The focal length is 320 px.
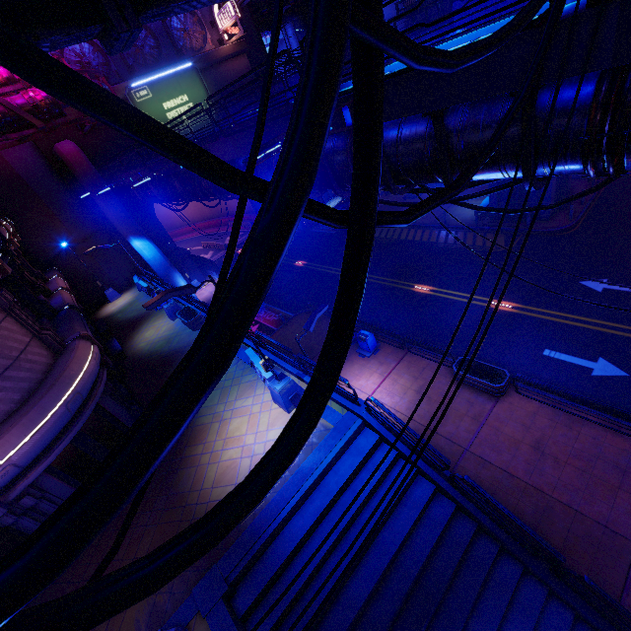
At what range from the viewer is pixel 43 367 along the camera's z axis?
10.7m

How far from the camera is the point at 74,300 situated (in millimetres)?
18641

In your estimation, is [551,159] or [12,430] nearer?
[551,159]

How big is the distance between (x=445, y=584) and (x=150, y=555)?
31.9ft

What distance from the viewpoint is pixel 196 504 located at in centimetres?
1026

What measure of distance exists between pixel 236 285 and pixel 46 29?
1.78 m

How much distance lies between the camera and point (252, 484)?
7.03ft

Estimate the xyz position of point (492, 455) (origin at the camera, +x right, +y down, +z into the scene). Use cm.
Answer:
(685, 540, 1220)

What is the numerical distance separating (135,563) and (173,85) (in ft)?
126

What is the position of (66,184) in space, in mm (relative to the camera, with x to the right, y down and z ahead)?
(-21650, -11361, 27438)

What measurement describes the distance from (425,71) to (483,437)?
1273 centimetres

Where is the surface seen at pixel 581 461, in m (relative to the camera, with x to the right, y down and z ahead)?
(9.30, 5.13, 11.05)

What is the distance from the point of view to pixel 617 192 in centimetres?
2198

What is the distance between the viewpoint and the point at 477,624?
8125 mm

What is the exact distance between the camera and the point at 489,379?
13781mm

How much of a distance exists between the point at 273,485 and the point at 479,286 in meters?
20.8

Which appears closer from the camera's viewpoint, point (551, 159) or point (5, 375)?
point (551, 159)

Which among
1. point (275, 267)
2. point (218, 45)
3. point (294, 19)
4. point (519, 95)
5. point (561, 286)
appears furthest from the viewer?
point (294, 19)

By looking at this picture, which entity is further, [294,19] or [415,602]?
[294,19]

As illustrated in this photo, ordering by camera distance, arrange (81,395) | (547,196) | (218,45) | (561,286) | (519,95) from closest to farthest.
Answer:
(519,95)
(81,395)
(561,286)
(547,196)
(218,45)

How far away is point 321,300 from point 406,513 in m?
17.4

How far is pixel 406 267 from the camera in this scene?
79.6ft

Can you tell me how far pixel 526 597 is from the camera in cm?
842
